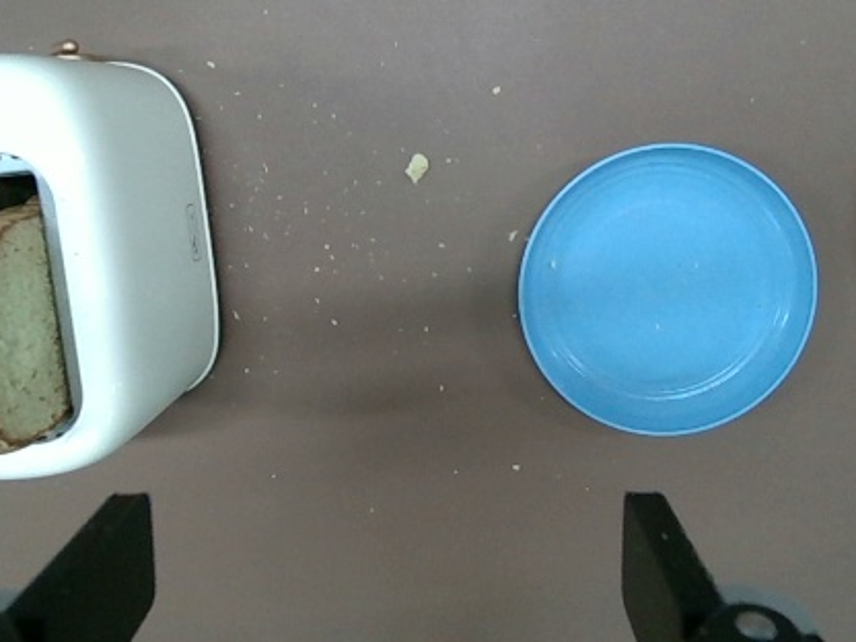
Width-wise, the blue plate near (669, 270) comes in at 198 millimeters.
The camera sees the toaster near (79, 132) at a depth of 402 millimeters.
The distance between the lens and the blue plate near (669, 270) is 549 millimeters.
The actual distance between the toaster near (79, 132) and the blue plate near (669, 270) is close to 380 millimeters.
